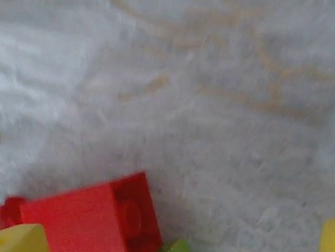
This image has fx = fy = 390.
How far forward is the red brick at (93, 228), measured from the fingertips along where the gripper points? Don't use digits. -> Three centimetres.
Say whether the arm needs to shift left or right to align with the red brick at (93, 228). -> Left.
